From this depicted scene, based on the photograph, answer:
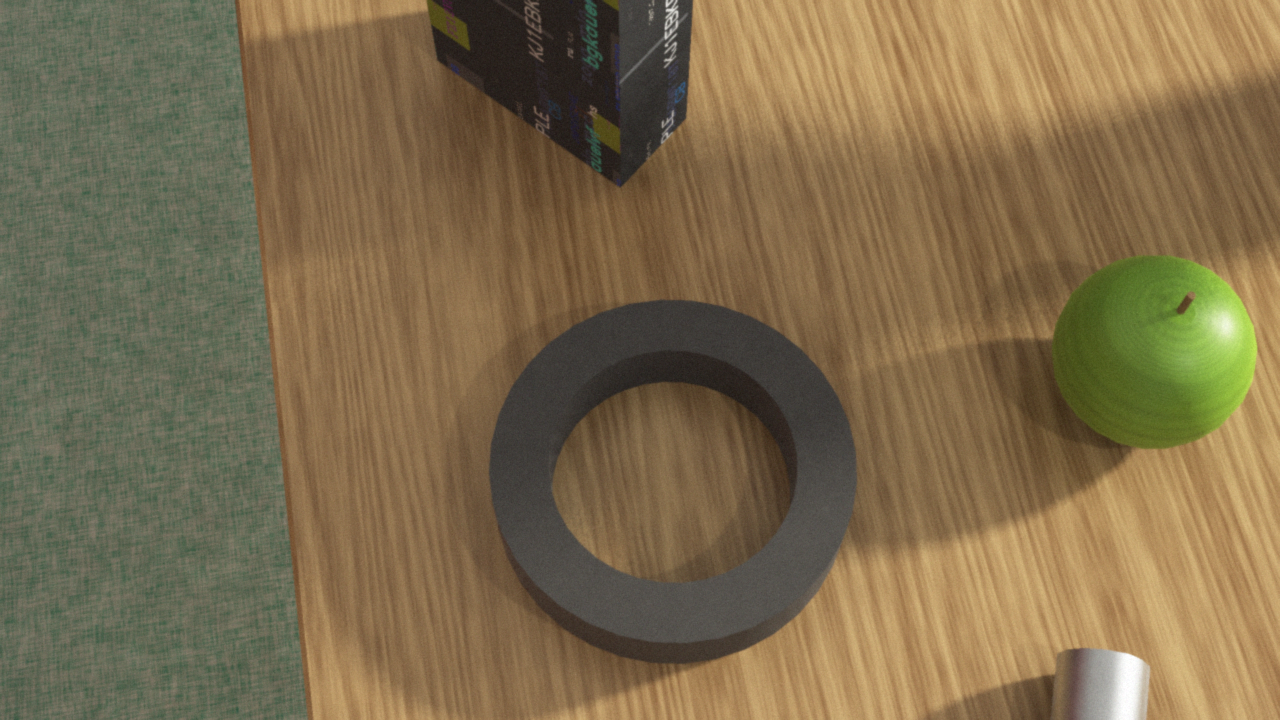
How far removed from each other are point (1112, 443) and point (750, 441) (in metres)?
0.117

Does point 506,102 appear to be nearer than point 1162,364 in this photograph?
No

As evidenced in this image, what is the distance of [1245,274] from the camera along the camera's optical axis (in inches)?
21.22

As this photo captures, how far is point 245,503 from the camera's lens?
1243mm

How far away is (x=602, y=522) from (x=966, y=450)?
0.120m

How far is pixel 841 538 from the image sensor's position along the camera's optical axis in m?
0.472

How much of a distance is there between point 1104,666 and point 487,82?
0.284 meters

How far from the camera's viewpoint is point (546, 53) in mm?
513

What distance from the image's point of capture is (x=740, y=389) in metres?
0.508

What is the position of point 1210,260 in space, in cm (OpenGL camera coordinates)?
(19.5, 3.4, -54.1)

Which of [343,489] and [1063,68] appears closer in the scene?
[343,489]

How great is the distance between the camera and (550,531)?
0.473m

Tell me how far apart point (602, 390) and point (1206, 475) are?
0.196 meters

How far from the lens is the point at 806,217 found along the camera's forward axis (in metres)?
0.547

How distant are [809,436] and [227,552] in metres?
0.837

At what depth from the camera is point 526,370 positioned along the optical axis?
49.5 centimetres

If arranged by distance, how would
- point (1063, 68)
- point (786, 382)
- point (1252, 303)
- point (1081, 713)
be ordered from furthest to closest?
point (1063, 68) > point (1252, 303) > point (786, 382) > point (1081, 713)

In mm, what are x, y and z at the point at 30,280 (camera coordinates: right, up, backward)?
(-511, 67, -1327)

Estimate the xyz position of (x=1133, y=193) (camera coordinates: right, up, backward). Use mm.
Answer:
(172, 58, -552)

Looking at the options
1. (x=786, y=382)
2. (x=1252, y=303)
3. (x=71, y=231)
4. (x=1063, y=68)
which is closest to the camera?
(x=786, y=382)

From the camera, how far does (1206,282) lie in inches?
18.80

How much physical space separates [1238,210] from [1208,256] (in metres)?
0.023
